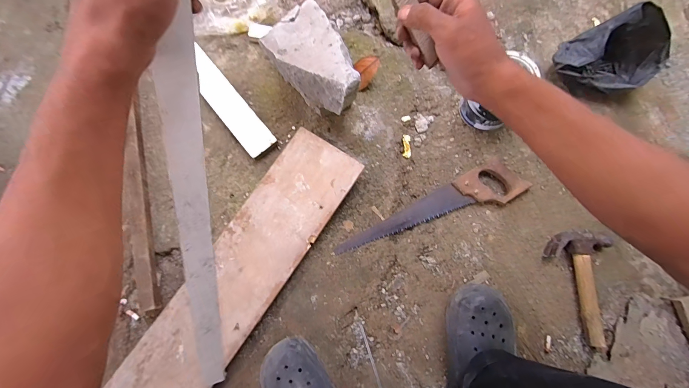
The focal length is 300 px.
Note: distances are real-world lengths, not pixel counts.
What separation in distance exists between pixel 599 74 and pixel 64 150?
0.986 m

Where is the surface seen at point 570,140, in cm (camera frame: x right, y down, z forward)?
(20.9, -5.0, 27.9)

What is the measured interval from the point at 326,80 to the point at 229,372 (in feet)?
1.951

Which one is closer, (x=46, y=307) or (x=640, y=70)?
(x=46, y=307)

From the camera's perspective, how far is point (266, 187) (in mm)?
645

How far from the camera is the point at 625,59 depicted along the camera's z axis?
0.685 m

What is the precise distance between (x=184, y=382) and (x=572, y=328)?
0.765 metres

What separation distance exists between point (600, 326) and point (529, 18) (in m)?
0.713

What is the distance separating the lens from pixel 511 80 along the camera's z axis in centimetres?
27.9

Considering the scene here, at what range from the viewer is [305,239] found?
610 mm

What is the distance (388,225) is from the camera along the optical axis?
645mm

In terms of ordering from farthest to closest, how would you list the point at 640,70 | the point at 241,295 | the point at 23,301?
1. the point at 640,70
2. the point at 241,295
3. the point at 23,301

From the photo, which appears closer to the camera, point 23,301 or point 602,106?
point 23,301

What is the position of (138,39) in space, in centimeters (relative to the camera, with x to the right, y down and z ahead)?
(-13.7, -10.3, 20.0)

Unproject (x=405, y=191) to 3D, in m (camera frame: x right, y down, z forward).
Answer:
(0.137, -0.006, 0.677)

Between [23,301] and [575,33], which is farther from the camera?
[575,33]

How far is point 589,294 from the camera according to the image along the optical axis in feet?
1.968

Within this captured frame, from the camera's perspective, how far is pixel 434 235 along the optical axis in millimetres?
647

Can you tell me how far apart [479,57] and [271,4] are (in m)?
0.649

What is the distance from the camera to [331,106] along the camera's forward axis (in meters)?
0.594

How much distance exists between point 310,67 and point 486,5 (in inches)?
21.46

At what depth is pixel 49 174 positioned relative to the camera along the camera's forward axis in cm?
17.5

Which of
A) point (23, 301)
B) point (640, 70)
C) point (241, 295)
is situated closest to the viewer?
point (23, 301)
